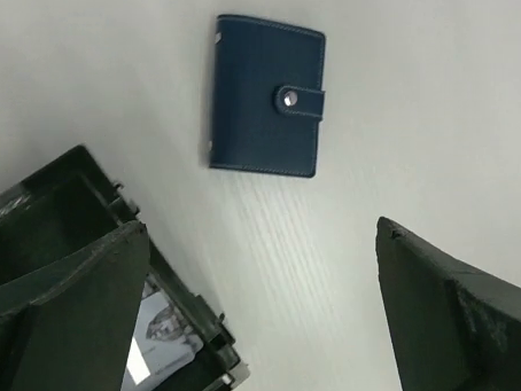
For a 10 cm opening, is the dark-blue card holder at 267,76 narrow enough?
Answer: yes
